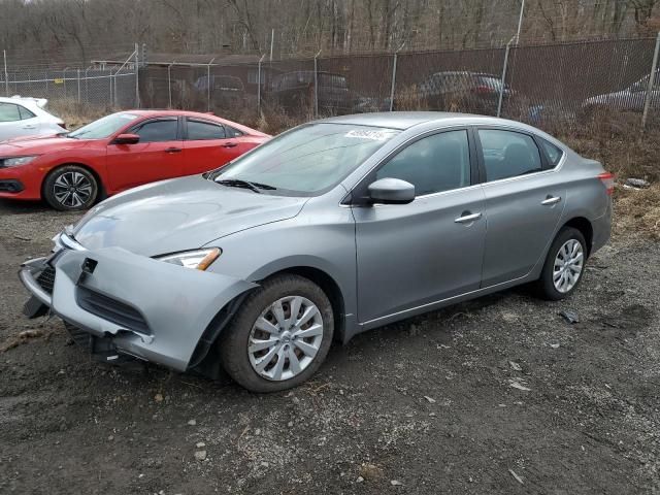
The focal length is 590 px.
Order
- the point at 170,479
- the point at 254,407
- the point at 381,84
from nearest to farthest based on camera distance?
the point at 170,479 < the point at 254,407 < the point at 381,84

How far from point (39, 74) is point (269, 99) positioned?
18208 mm

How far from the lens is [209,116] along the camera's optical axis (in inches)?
360

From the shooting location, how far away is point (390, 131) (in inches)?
161

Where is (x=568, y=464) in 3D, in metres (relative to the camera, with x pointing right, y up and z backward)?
(1.18, -1.07, -2.92)

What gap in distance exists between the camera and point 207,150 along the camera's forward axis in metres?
8.77

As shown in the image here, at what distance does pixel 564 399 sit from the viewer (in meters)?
3.54

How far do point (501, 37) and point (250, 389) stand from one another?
20604mm

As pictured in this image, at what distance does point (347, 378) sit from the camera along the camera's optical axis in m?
3.62

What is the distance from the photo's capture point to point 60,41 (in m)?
59.3

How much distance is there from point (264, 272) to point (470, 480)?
1436 millimetres

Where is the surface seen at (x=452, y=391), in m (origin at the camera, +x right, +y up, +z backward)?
(0.73, -0.86, -3.55)

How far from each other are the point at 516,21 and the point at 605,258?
16700 mm

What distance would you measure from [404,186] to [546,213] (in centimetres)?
172

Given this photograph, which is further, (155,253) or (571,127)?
(571,127)

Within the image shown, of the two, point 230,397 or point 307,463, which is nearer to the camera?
point 307,463

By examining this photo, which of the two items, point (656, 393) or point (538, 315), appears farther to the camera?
point (538, 315)

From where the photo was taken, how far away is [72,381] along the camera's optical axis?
3416 mm

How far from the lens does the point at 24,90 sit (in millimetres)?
29016

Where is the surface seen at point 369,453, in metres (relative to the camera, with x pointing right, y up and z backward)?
(0.20, -1.01, -2.91)

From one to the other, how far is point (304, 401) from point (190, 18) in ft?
159

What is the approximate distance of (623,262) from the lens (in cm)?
630

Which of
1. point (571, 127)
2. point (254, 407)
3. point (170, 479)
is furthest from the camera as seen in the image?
point (571, 127)
